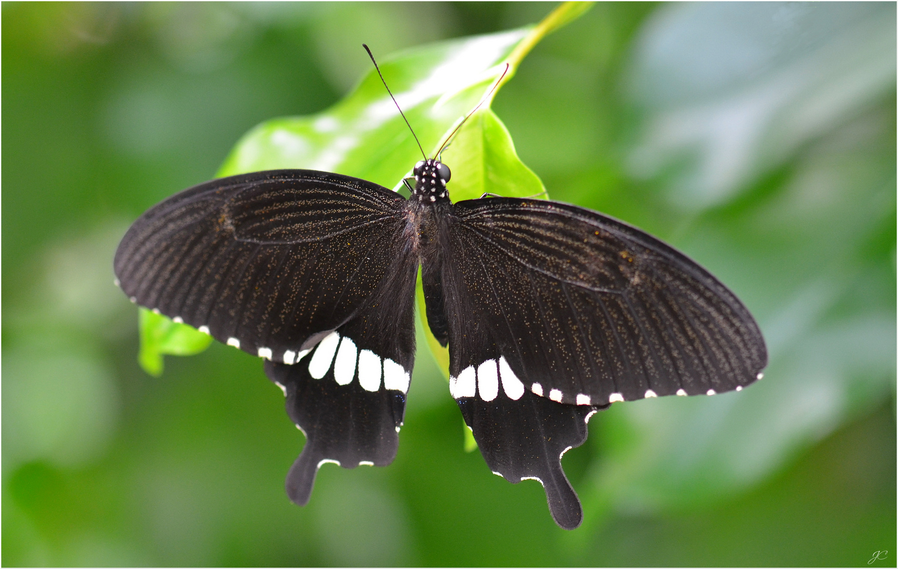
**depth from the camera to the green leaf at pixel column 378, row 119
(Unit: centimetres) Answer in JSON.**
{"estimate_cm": 13.0}

